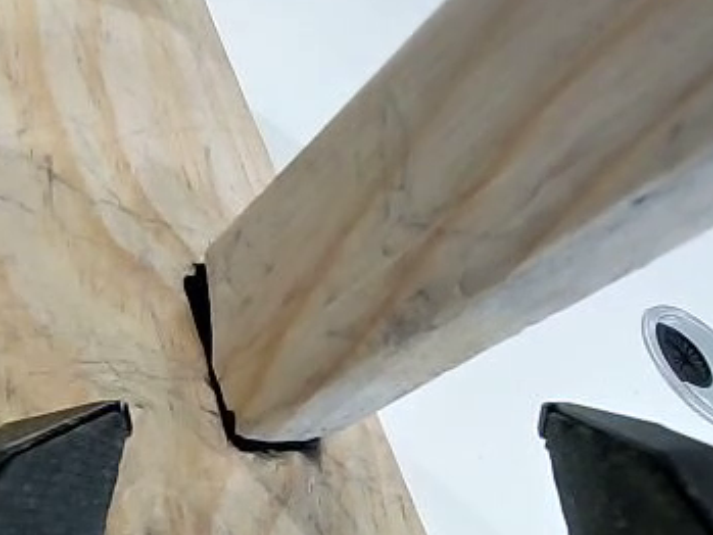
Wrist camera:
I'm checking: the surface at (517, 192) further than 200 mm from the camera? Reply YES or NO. NO
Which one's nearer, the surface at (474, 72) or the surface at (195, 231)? The surface at (474, 72)
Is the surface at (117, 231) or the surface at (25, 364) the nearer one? The surface at (25, 364)
